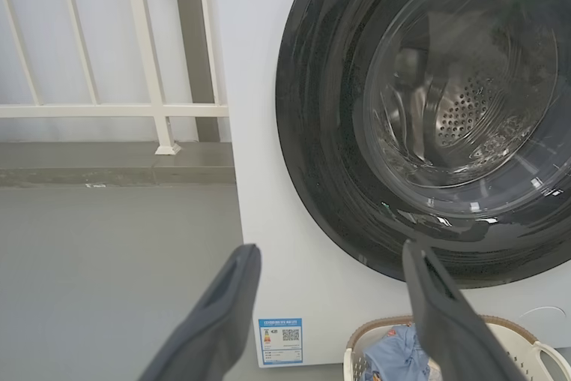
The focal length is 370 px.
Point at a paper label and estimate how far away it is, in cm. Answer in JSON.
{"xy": [281, 330], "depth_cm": 55.5}
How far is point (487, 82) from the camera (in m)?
0.466
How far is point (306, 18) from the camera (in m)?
0.343
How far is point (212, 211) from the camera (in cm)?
101.5
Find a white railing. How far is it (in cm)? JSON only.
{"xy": [154, 109], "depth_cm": 110.7}
